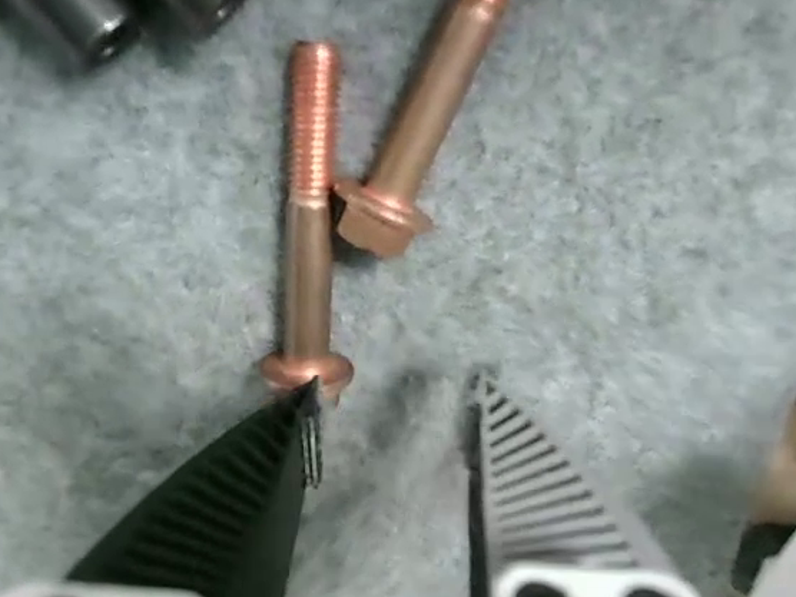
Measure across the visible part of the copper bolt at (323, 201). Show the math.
True span ≈ 6.4 cm
Edges: (305, 382), (338, 55)
Span in the image = √((338 - 305)² + (382 - 55)²) = 329 px
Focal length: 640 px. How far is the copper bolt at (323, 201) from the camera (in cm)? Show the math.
Depth = focal length × true span / span in the image = 640 × 6.4 / 329 = 12.4 cm
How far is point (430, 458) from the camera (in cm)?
15.8
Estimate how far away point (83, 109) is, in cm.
12.8
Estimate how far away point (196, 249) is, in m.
0.139
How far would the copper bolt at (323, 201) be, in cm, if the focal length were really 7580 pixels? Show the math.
Depth = focal length × true span / span in the image = 7580 × 6.4 / 329 = 147.5 cm
